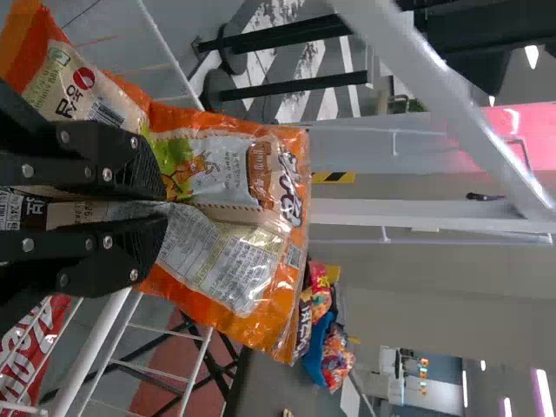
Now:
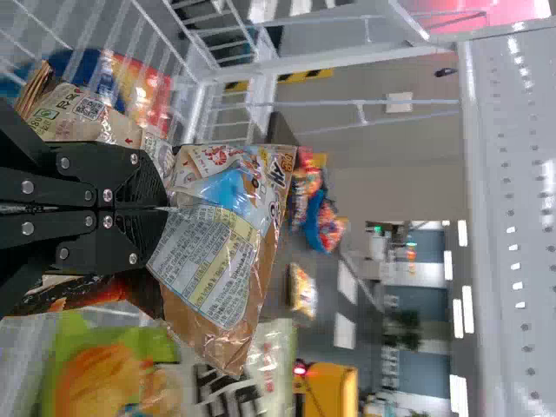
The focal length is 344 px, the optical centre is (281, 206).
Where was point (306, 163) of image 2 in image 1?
[317, 281]
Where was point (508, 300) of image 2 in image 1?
out of view
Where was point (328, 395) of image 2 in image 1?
out of view
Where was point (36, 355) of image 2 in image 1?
out of view
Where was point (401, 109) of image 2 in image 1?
[429, 229]
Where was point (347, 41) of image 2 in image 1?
[373, 150]
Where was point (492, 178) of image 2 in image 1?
out of view
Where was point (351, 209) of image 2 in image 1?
[363, 330]
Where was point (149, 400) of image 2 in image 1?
out of view
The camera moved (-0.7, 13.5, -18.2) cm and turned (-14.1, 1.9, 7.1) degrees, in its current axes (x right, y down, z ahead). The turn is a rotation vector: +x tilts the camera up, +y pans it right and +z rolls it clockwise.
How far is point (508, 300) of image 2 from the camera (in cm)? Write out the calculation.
In image 1: out of view, so can't triangulate
Estimated depth: about 27.5 cm
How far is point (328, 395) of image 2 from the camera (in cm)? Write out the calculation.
In image 1: out of view, so can't triangulate
Estimated depth: about 285.3 cm
